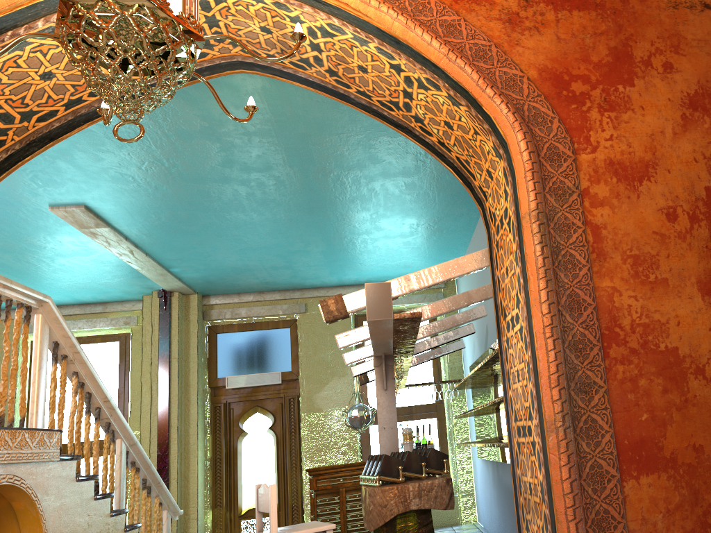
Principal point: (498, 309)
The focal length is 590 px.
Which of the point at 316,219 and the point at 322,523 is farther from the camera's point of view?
the point at 316,219

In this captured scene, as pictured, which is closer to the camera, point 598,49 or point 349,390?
point 598,49

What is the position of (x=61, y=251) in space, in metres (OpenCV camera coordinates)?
(-5.64, -0.74, 7.63)

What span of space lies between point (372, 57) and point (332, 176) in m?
2.81

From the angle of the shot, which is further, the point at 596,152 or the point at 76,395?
the point at 76,395

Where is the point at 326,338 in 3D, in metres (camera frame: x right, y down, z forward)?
(-3.07, 0.53, 10.64)

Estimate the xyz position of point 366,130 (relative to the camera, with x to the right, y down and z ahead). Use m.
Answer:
(-1.27, -1.69, 5.59)

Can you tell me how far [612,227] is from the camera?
3.42m

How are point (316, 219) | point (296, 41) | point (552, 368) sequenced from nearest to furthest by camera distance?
point (296, 41)
point (552, 368)
point (316, 219)

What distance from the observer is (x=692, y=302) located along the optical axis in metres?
3.41

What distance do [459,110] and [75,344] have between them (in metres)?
4.27

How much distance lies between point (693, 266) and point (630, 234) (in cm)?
42

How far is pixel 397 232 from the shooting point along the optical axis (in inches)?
332

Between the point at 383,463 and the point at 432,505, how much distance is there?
48 cm

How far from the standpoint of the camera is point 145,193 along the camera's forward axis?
6.31m

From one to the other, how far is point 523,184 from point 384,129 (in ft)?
9.13

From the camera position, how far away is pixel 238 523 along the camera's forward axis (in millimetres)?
9931

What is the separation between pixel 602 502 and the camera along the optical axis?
3.05 metres

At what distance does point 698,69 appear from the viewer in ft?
12.4

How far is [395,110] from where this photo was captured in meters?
4.29

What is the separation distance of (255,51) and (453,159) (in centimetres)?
158

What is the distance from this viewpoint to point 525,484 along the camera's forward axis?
371cm

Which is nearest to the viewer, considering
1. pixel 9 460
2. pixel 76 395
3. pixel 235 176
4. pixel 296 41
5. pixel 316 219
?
pixel 296 41
